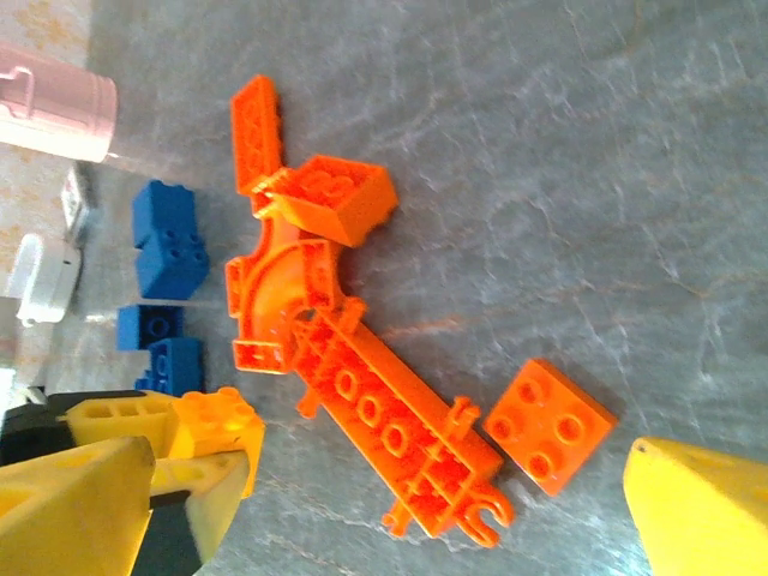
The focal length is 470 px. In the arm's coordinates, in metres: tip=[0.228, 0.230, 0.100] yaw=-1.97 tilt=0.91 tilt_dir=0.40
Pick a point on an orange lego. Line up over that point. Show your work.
Orange lego: at (545, 423)
Where the gripper would land: (552, 417)
Offset right in the image ≈ -0.002 m
Offset up in the image ≈ -0.002 m
Image right, in the arm's axes = (cos(yaw), sin(yaw)) = (cos(-1.97), sin(-1.97)) = (-0.389, -0.921)
Image up, in the arm's axes = (-sin(yaw), cos(yaw)) = (0.921, -0.389)
Move = offset right * image right + offset up * image up = -0.002 * (-0.389, -0.921) + (-0.002) * (0.921, -0.389) = (-0.001, 0.003) m
Target = tip + move = (0.228, 0.230) + (-0.001, 0.003) = (0.227, 0.233) m
Length of the move = sqrt((-0.001)^2 + 0.003^2) = 0.003 m
Already lined up (within 0.02 m)? 0.003 < 0.02, so yes
